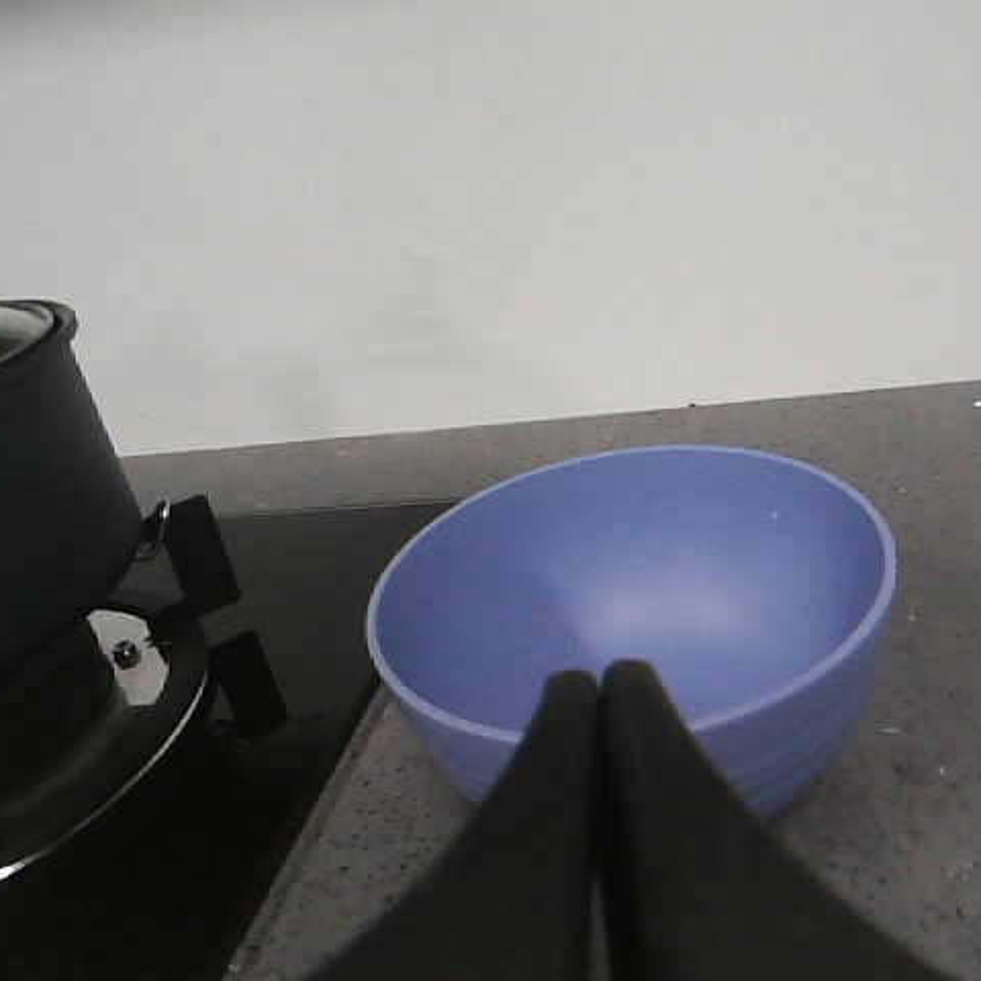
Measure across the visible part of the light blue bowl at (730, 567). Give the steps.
Physical span: about 13.9 cm
Edges: (369, 609), (881, 638)
Apparent span = sqrt((881 - 369)^2 + (638 - 609)^2) = 513 px
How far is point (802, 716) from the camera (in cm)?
22.9
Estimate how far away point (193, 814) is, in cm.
32.1
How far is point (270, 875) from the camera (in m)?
0.30
